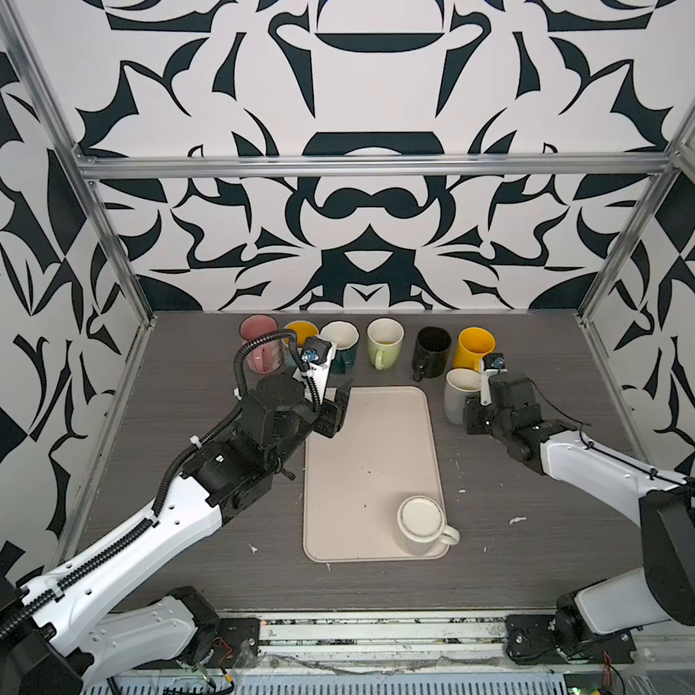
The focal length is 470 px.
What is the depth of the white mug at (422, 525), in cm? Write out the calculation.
Opposite edges: (400, 540), (444, 510)
Real span ≈ 9.3 cm
Span in pixels = √((444 − 400)² + (540 − 510)²) = 53 px
Distance from the camera = focal length × real span / span in pixels = 470 × 9.3 / 53 = 82.5 cm
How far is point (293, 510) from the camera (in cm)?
90.7
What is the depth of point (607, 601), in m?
0.60
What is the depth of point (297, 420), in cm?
56.2
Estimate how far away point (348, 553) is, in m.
0.84
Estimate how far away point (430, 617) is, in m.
0.79
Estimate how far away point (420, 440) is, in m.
0.98
